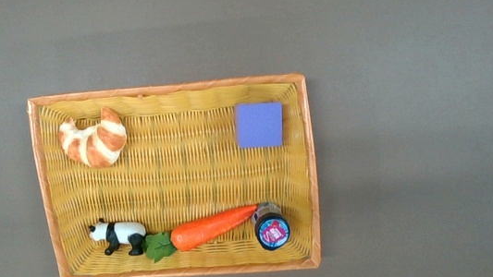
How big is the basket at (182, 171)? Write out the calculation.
Physical size ≈ 39.7 cm
Edge pixels: (42, 191), (315, 169)
Apparent size = √((315 − 42)² + (191 − 169)²) = 274 px
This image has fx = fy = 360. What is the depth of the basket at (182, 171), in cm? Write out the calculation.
Distance = focal length × physical size / apparent size = 360 × 39.7 / 274 = 52.2 cm
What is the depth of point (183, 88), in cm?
50.1
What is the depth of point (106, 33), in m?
0.55
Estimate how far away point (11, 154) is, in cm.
58.1
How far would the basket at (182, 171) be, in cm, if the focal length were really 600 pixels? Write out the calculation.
Distance = focal length × physical size / apparent size = 600 × 39.7 / 274 = 86.9 cm
